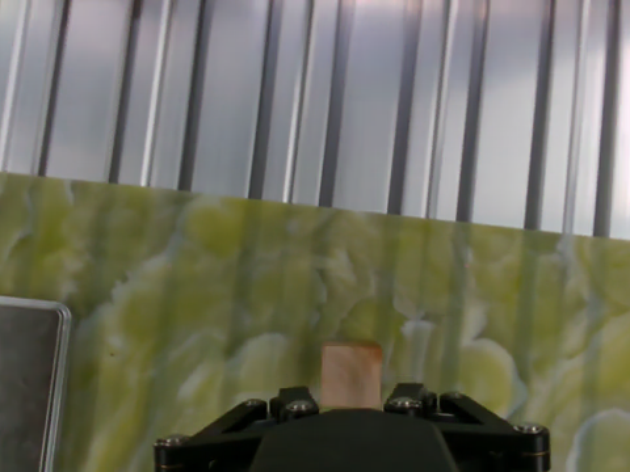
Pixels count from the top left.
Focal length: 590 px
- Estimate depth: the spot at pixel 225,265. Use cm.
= 33.6
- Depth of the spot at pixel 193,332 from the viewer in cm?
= 33.3
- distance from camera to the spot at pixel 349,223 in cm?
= 33.7
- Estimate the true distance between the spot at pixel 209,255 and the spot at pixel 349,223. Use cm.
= 8.1
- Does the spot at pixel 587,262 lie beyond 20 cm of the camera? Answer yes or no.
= Yes.
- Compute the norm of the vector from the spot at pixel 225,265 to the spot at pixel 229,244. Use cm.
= 1.2
